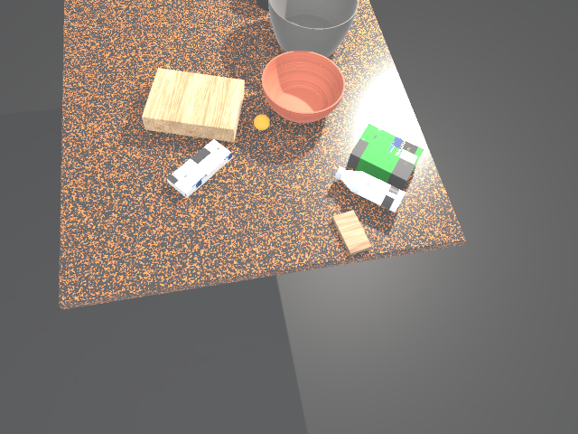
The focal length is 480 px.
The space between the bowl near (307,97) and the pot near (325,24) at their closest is 3.3 centimeters.
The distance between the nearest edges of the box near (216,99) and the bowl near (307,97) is 5.1 centimeters.
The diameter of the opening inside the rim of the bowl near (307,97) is 19.8 centimeters.
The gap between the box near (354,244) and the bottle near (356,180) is 4.0 centimeters.
